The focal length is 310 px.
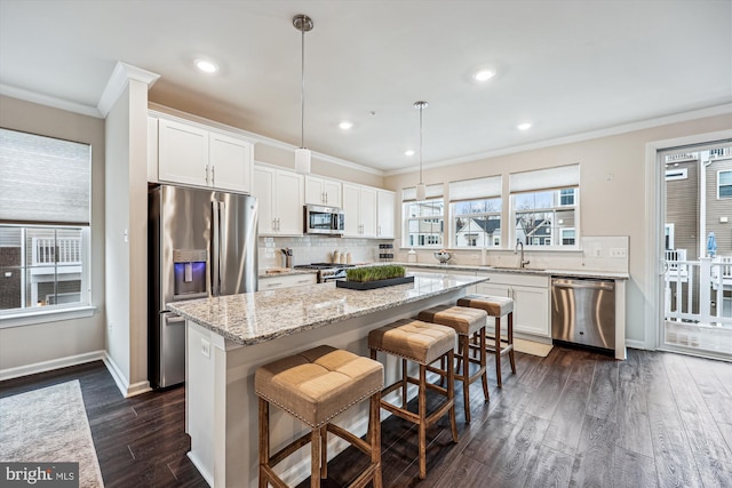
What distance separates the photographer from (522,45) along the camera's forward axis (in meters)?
2.28

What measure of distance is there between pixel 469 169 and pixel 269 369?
4703 millimetres

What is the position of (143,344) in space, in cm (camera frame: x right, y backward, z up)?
(-191, -269, -87)

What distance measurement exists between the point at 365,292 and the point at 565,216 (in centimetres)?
355

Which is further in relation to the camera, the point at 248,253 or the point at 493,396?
the point at 248,253

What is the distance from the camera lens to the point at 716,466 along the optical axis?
5.92ft

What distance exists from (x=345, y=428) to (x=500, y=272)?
10.4ft

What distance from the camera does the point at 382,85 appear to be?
2891mm

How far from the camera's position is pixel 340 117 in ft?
11.9

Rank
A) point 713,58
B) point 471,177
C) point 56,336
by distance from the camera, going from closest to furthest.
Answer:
point 713,58 → point 56,336 → point 471,177

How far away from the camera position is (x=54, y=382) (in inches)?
112

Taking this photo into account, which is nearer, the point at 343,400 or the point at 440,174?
the point at 343,400

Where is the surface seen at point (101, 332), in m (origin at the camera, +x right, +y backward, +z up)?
(-2.91, -3.43, -0.97)

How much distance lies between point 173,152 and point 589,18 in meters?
3.41

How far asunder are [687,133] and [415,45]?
136 inches

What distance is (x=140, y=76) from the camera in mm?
2609

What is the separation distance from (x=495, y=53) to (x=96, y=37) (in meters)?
2.90

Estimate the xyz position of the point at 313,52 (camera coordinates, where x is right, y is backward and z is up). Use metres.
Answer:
(-0.40, -2.39, 1.47)

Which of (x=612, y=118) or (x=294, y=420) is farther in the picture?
(x=612, y=118)

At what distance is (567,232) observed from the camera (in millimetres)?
4301

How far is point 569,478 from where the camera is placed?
5.64 feet

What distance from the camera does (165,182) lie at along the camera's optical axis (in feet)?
9.43

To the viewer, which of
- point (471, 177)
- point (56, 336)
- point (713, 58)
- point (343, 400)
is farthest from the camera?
point (471, 177)
